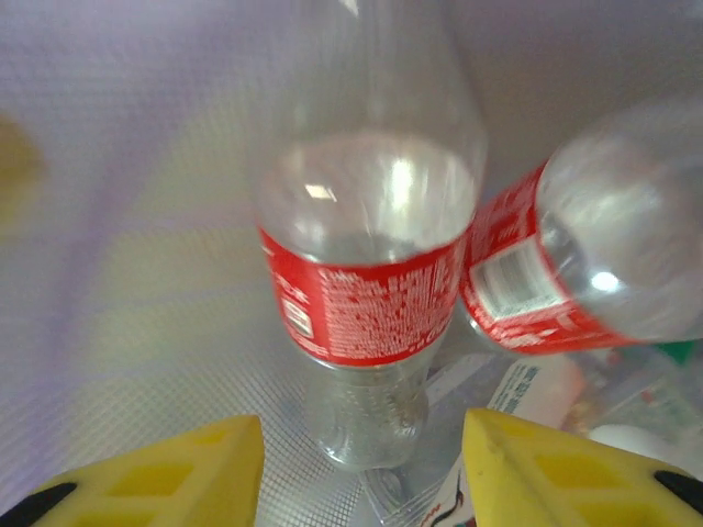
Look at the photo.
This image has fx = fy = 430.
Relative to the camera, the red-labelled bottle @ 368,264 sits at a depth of 10.2cm.
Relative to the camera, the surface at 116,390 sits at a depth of 13.3cm.
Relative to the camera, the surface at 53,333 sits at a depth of 11.6cm.
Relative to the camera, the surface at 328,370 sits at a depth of 13.9cm.
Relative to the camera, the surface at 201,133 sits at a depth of 12.2cm.
